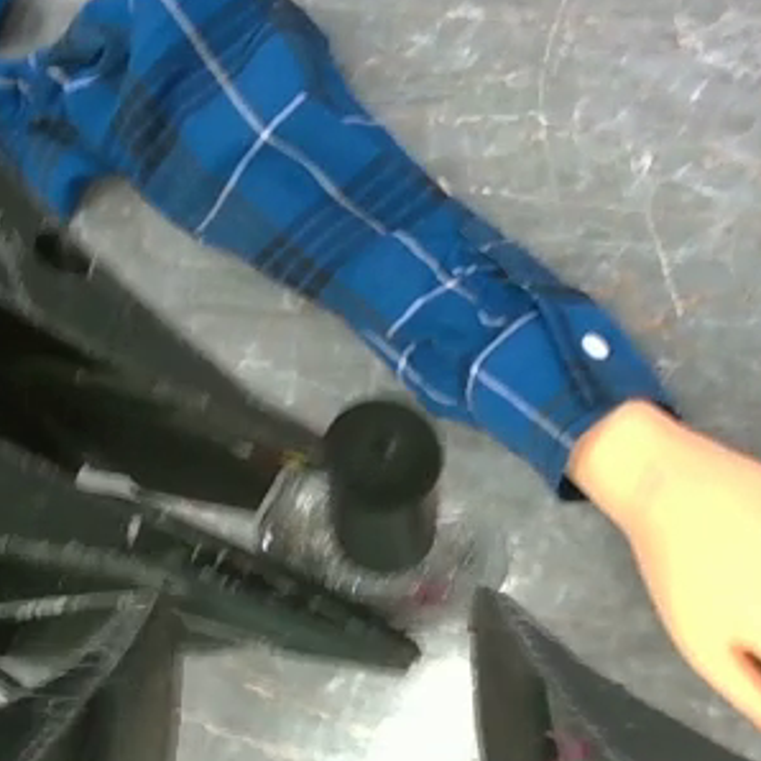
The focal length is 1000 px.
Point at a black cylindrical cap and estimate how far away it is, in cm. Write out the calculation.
Location: (381, 445)
Endpoints: (330, 485), (437, 485)
Size in the image = 437 − 330 = 107 px
True size ≈ 1.3 cm
Distance = focal length × true size / size in the image = 1000 × 1.3 / 107 = 12.1 cm
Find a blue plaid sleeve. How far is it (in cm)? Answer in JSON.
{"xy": [195, 88], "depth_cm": 50.0}
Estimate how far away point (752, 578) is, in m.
0.38
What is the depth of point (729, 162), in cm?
45.6
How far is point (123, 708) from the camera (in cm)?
12.1
